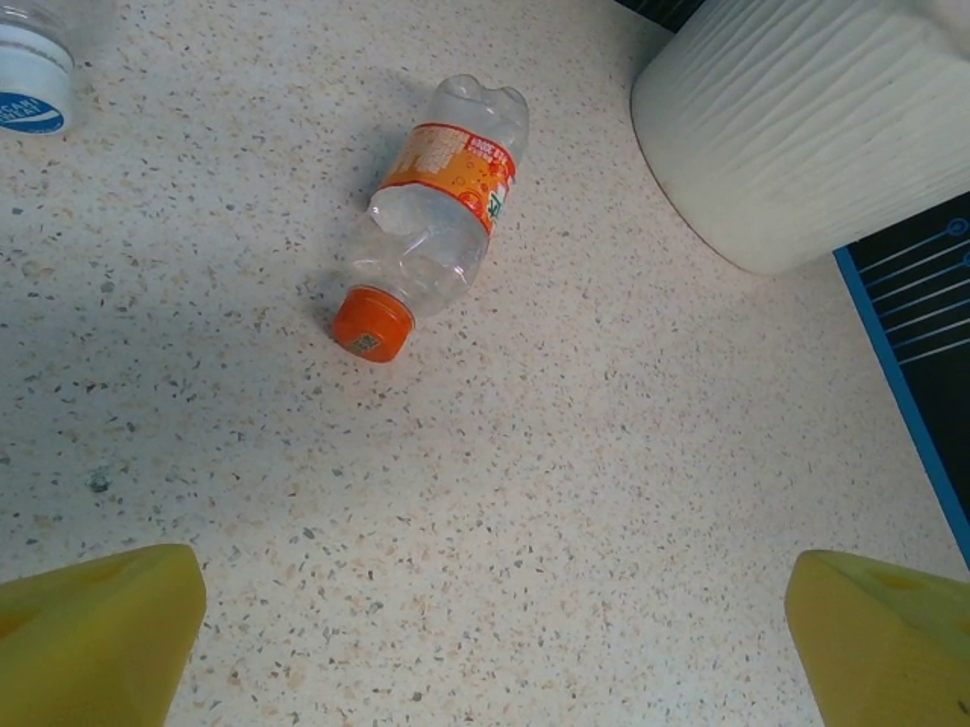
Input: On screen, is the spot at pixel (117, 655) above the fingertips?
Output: no
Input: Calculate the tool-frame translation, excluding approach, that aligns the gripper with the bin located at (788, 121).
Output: 19.1 centimeters to the right and 3.9 centimeters up
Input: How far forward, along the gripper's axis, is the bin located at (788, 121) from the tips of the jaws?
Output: about 34.9 centimeters
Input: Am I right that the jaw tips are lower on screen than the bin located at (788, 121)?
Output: yes
